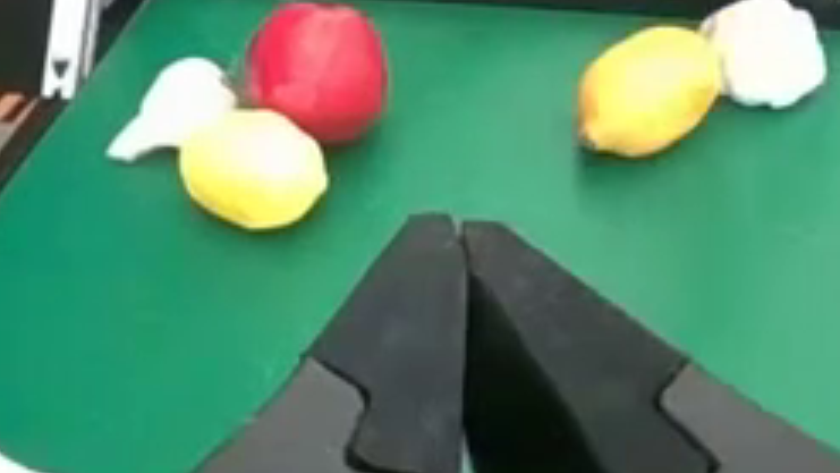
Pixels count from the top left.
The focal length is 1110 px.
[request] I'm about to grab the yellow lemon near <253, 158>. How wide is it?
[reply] 6.4 cm
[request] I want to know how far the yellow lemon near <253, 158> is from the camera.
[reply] 48.0 cm
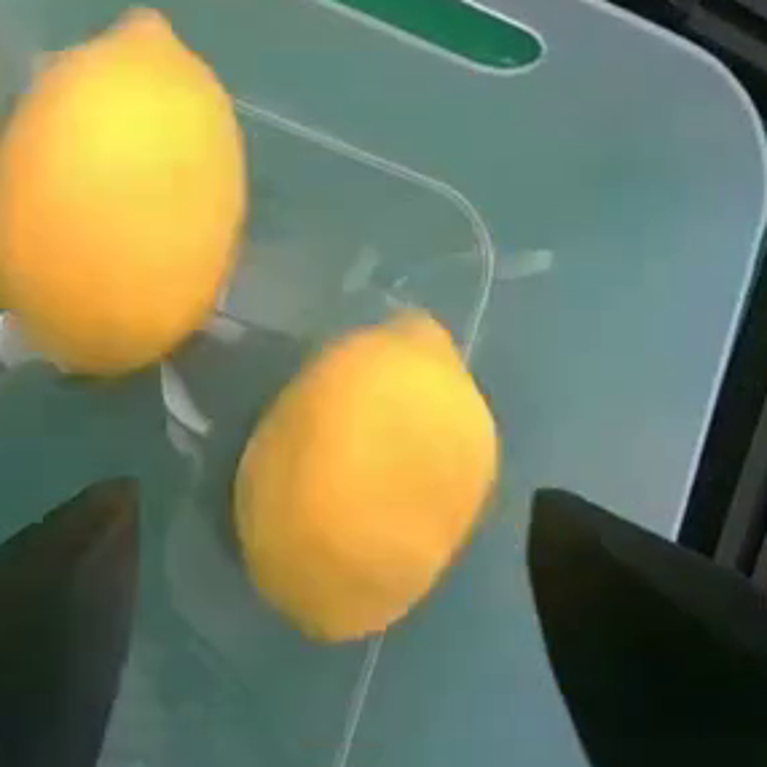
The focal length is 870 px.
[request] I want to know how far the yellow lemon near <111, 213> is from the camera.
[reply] 15.1 cm
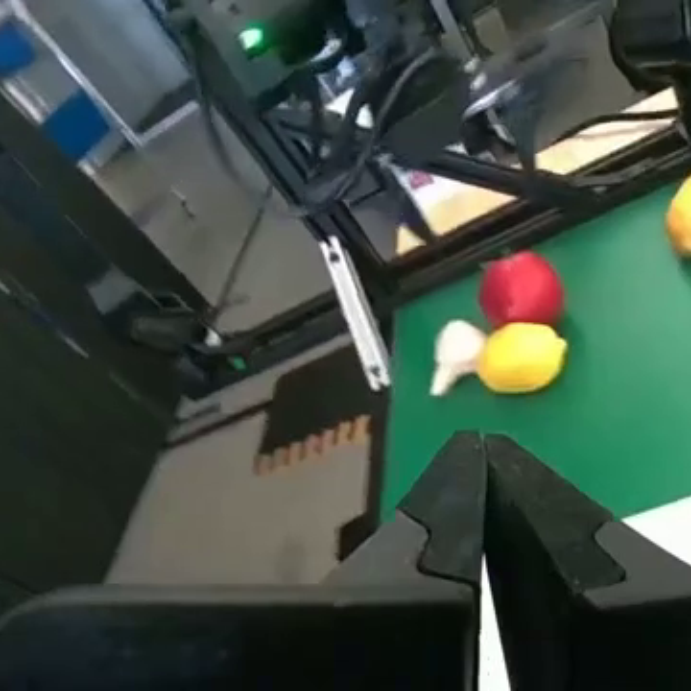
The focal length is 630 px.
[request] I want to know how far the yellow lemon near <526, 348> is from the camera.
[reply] 45.5 cm
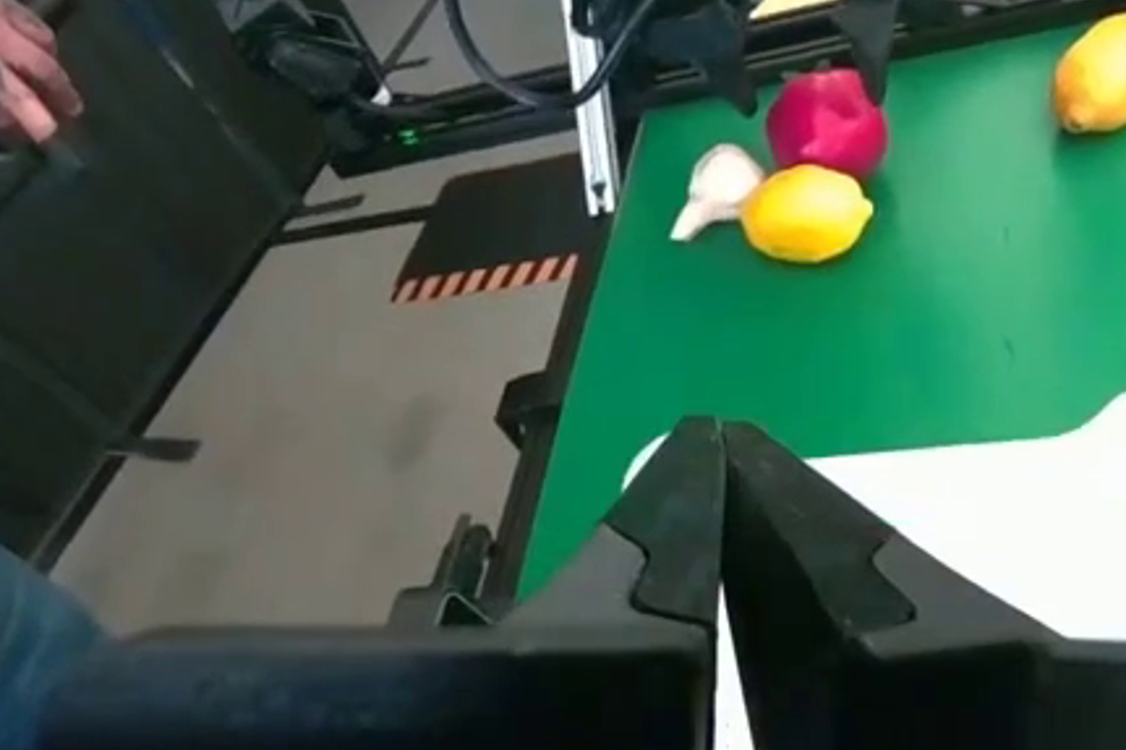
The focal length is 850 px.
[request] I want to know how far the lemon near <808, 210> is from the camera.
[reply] 44.4 cm
